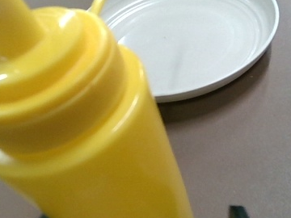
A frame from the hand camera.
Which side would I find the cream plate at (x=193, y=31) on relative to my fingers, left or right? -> Right
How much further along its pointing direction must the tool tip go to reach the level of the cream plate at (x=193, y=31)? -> 0.159 meters
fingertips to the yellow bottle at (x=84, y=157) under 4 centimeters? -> No
